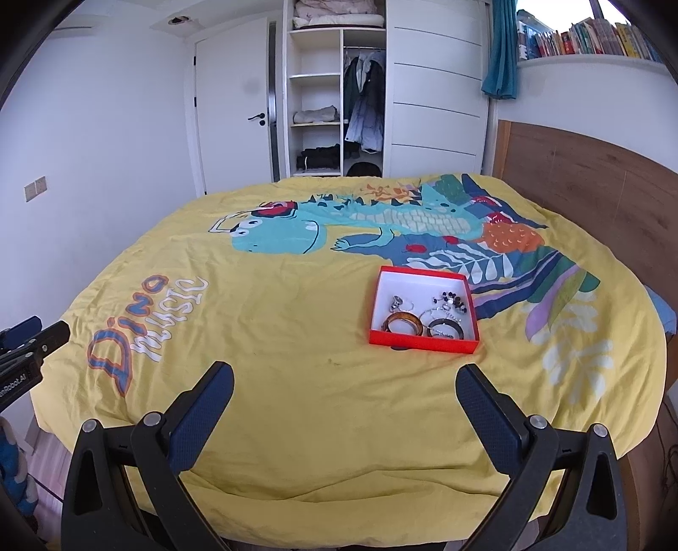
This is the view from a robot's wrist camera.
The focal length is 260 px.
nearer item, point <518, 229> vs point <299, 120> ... point <518, 229>
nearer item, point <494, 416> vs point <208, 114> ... point <494, 416>
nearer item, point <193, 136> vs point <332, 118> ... point <332, 118>
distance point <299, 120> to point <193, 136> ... 1.26 metres
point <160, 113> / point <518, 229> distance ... 2.66 metres
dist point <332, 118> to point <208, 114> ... 1.29 metres
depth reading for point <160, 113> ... 1.45 metres
